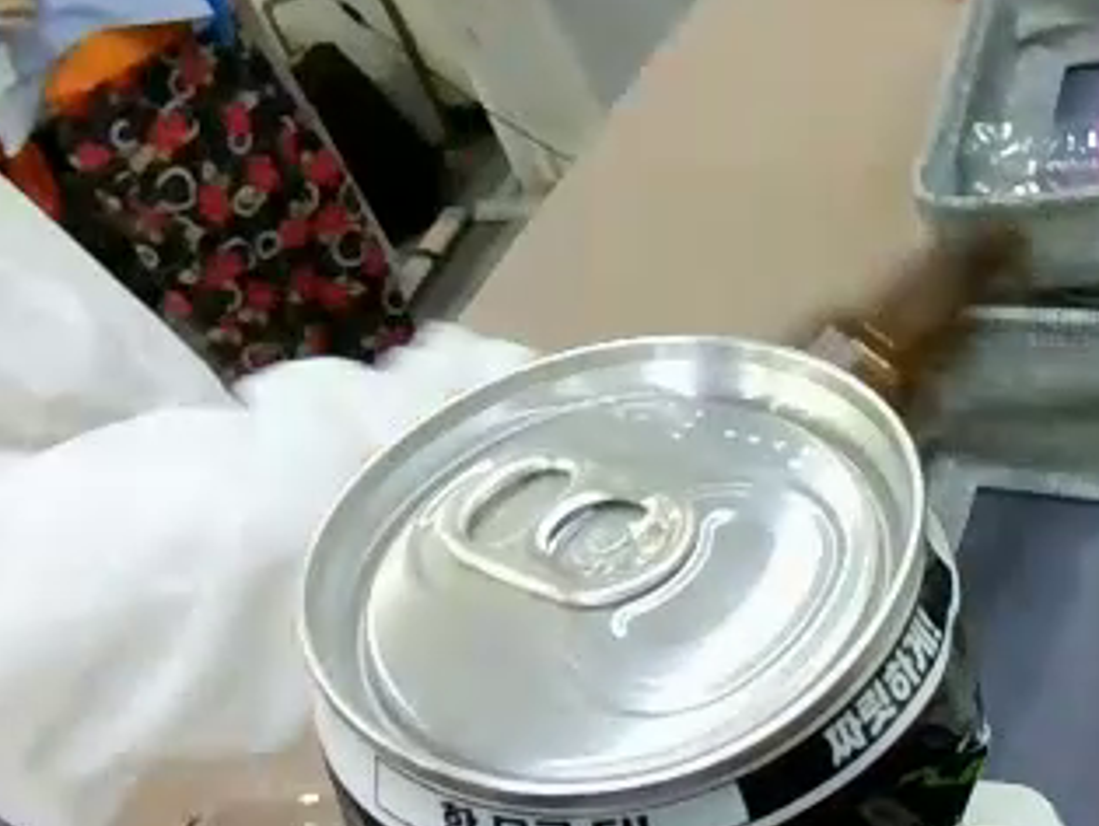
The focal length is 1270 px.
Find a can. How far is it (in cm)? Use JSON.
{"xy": [652, 712], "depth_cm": 9.3}
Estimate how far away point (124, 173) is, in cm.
147.1
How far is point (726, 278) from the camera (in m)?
0.740
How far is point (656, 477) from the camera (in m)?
0.112
